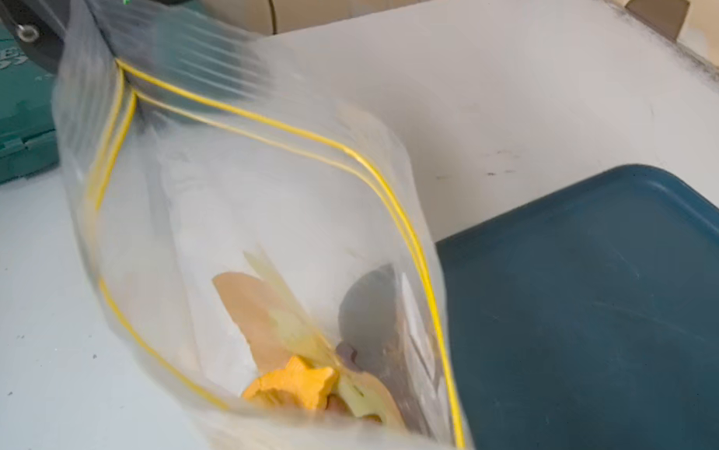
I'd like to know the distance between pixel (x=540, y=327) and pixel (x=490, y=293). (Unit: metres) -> 0.04 m or so.
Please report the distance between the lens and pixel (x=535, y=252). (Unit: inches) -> It's about 13 in away.
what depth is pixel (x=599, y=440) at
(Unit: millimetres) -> I'd say 251 mm.
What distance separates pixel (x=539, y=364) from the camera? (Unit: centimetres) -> 28 cm, roughly.
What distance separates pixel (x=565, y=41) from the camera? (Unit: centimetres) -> 56 cm or so.
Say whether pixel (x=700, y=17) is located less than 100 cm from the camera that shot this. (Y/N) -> Y
